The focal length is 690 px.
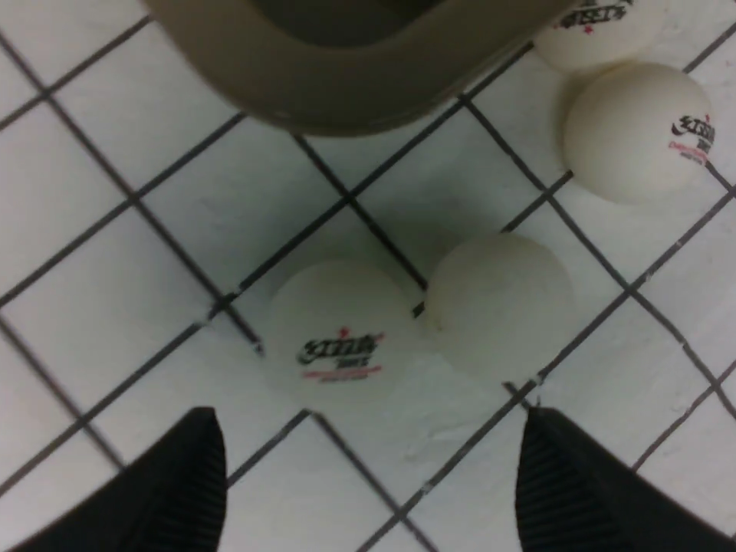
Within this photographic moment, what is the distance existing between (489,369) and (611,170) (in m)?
0.07

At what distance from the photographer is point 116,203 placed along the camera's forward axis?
0.20 metres

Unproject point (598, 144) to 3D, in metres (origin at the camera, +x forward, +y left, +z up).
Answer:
(0.194, -0.064, 0.036)

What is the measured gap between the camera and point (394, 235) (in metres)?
0.21

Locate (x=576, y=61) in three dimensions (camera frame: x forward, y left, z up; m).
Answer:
(0.203, -0.060, 0.062)

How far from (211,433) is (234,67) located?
62 millimetres

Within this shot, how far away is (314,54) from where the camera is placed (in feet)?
0.40

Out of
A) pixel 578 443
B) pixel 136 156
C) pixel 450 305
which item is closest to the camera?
pixel 578 443

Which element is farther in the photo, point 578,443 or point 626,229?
point 626,229

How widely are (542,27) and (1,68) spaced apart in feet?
0.51

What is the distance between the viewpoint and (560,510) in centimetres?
9.7

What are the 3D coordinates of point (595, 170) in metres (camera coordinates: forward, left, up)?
(0.199, -0.065, 0.030)

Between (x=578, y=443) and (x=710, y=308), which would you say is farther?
(x=710, y=308)

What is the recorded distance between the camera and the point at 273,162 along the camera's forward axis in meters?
0.21

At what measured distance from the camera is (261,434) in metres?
0.20

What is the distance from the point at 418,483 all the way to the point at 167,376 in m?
0.08

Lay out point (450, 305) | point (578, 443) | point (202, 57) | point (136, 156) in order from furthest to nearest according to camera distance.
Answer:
1. point (136, 156)
2. point (450, 305)
3. point (202, 57)
4. point (578, 443)

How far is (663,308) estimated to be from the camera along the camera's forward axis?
217 millimetres

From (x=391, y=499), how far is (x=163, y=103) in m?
0.13

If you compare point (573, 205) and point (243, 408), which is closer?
point (243, 408)

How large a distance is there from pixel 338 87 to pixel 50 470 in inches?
5.27

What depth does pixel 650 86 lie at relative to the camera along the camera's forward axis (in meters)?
0.19

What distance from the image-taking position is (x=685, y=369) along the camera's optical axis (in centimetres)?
21.5
